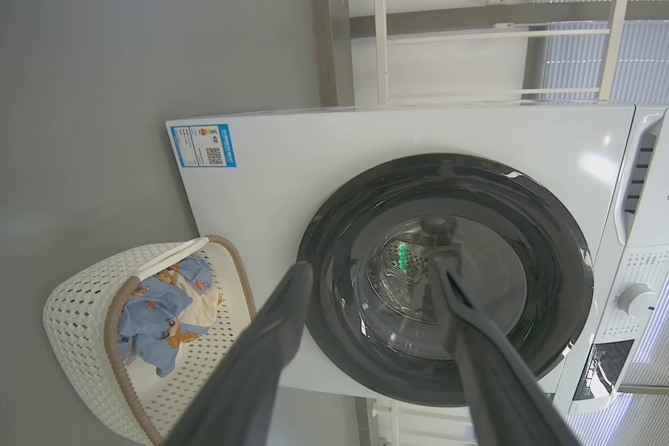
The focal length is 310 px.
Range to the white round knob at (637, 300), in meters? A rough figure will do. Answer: 0.45
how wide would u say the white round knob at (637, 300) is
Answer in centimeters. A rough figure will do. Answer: 5
